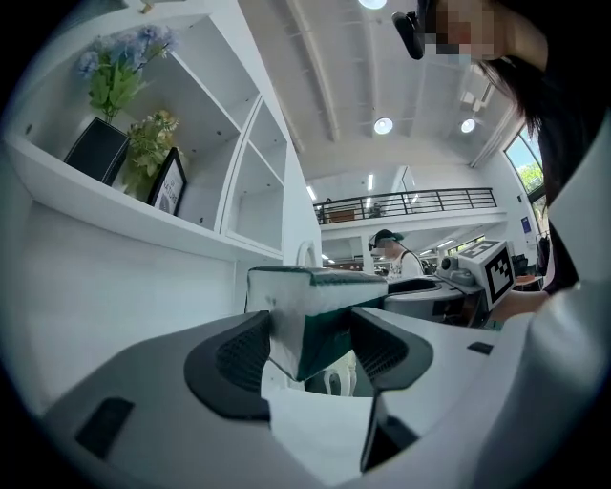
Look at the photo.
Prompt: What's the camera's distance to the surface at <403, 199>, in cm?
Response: Roughly 403.2cm.

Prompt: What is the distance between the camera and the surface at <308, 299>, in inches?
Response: Roughly 3.0in.

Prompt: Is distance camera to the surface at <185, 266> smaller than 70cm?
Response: Yes.

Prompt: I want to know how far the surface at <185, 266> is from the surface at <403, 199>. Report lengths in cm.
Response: Roughly 524.4cm.

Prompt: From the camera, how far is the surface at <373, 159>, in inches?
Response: Roughly 179.5in.

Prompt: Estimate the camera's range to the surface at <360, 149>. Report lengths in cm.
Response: Roughly 448.6cm.

